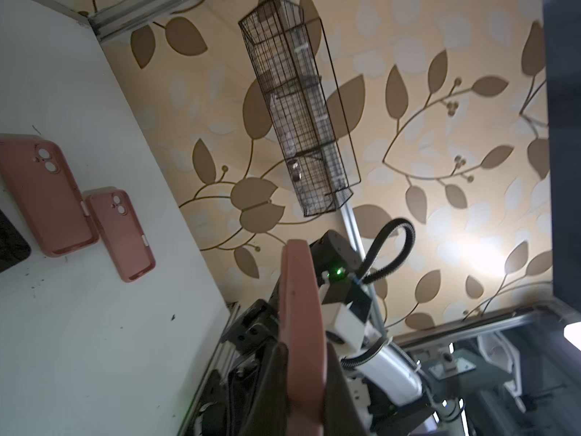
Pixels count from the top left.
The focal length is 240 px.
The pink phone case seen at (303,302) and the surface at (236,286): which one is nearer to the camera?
pink phone case seen at (303,302)
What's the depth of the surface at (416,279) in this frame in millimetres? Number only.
703
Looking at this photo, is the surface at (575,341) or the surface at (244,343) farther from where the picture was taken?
surface at (575,341)
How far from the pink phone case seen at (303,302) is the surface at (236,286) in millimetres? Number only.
735
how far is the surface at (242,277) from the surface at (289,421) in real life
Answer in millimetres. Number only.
718
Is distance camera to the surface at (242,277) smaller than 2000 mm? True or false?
True
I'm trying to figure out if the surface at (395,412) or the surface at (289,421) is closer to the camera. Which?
surface at (289,421)
